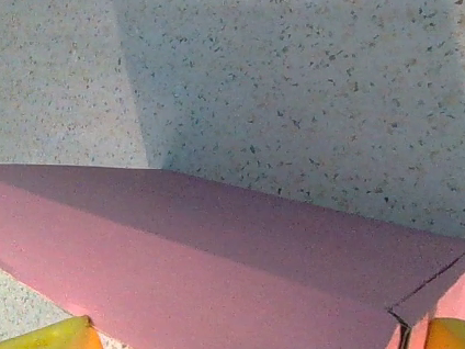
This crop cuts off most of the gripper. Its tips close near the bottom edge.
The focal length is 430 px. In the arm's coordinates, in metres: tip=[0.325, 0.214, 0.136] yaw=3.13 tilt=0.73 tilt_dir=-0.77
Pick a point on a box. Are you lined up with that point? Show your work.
Box: pixel (180, 288)
Where the gripper would land if it went straight down: (264, 341)
Error right in the image ~ -0.016 m
Error up in the image ~ 0.011 m
Image right, in the arm's axes = (cos(yaw), sin(yaw)) = (cos(3.13), sin(3.13)) = (-1.000, 0.012)
Image up, in the arm's axes = (-sin(yaw), cos(yaw)) = (-0.012, -1.000)
Move = error right * image right + error up * image up = -0.016 * (-1.000, 0.012) + 0.011 * (-0.012, -1.000) = (0.016, -0.011) m
Goal = tip + move = (0.325, 0.214) + (0.016, -0.011) = (0.341, 0.203) m
Distance to move = sqrt(0.016**2 + (-0.011)**2) = 0.019 m
Lined up (within 0.02 m)? 0.019 < 0.02, so yes
